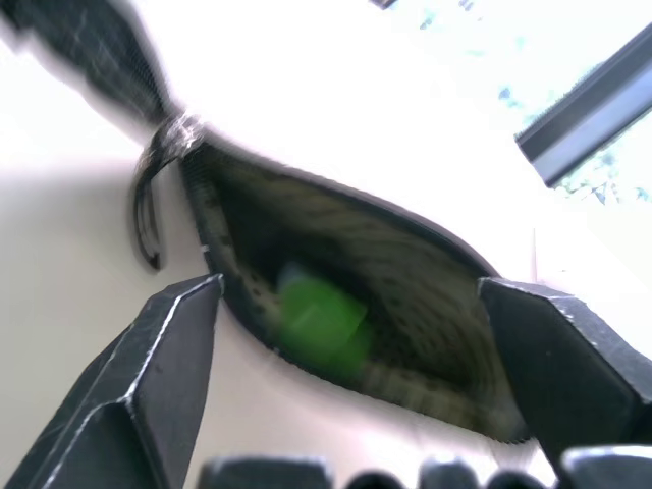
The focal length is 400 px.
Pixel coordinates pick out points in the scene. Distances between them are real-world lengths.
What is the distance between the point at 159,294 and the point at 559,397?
7.7cm

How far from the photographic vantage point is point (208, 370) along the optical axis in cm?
9.1

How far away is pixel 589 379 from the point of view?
6.4 centimetres

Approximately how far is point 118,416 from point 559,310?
0.07 meters

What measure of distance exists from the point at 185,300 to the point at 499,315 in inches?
2.72

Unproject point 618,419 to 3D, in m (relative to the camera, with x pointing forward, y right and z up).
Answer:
(0.059, 0.044, -0.026)

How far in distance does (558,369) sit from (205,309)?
0.07 m

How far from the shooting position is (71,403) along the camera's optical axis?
0.06 meters

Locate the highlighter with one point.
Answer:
[321, 317]

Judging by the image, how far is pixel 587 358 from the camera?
6.4 centimetres

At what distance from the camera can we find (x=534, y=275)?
399mm

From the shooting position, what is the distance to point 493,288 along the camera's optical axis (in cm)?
9.5

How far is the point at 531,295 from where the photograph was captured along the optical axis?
0.08 meters

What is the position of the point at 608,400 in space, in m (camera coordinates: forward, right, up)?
(0.060, 0.044, -0.024)

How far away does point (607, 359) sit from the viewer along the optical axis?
61 mm
